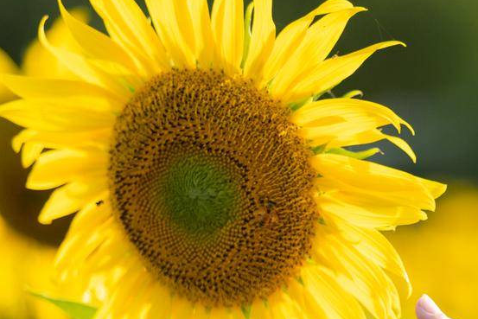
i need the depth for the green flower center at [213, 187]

It's about 99.5 cm away.

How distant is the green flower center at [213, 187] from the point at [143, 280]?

~6.1 cm

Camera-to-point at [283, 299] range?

Looks like 100.5 cm.

